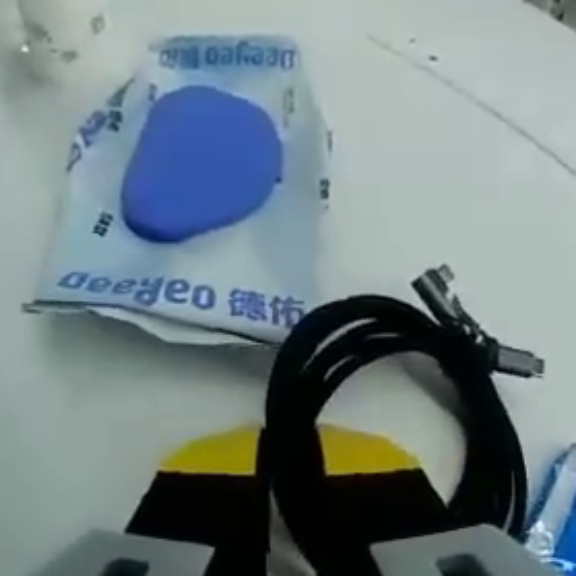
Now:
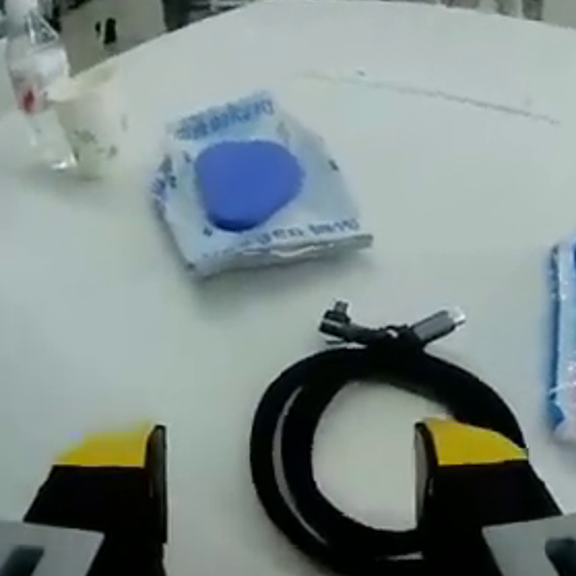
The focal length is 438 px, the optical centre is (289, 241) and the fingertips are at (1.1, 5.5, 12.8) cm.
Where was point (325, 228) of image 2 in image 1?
[253, 304]
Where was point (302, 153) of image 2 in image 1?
[294, 145]
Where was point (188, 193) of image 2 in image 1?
[128, 144]
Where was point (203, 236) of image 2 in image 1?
[91, 232]
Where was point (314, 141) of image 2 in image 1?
[319, 134]
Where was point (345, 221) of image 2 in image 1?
[288, 303]
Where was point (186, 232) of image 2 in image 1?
[76, 214]
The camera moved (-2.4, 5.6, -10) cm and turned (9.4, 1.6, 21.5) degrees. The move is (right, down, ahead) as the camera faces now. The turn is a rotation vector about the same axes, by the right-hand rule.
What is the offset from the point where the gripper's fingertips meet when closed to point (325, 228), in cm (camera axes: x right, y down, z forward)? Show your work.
Same point in image 1: (253, 304)
Lens distortion: small
Without the rotation = (253, 304) rotated by (-9.4, -1.6, -21.5) degrees = (280, 390)
Shift in y = 390 - 228 = 162 px
Pixels from centre = 390 - 241 = 149 px
Depth = (focal length * move down - pixels from centre * move ahead) / shift = (438 * 5.6 - 149 * (-10)) / 162 = (2452.8 - (-1490)) / 162 = 3942.8 / 162 = 24.3 cm
Right of the camera = (x - centre x) * depth / focal length = (325 - 289) * 24.3 / 438 = 2.0 cm
Down from the camera = (y - centre y) * depth / focal length = (228 - 241) * 24.3 / 438 = -0.7 cm
From the fingertips = (right, down, depth) - fingertips = (2.0, -0.7, 24.3) - (1.1, 5.5, 12.8) = (0.9, -6.2, 11.5) cm
Between the fingers? no
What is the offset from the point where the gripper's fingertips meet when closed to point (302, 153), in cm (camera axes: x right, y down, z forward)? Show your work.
Same point in image 1: (294, 145)
Lens distortion: small
Without the rotation = (294, 145) rotated by (-9.4, -1.6, -21.5) degrees = (260, 224)
Shift in y = 224 - 153 = 71 px
Pixels from centre = 224 - 241 = -17 px
Depth = (focal length * move down - pixels from centre * move ahead) / shift = (438 * 5.6 - (-17) * (-10)) / 71 = (2452.8 - 170) / 71 = 2282.8 / 71 = 32.2 cm
Right of the camera: about 1.0 cm
Down from the camera: about -6.6 cm
From the fingertips = (right, down, depth) - fingertips = (1.0, -6.6, 32.2) - (1.1, 5.5, 12.8) = (-0.1, -12.1, 19.4) cm
Between the fingers? no
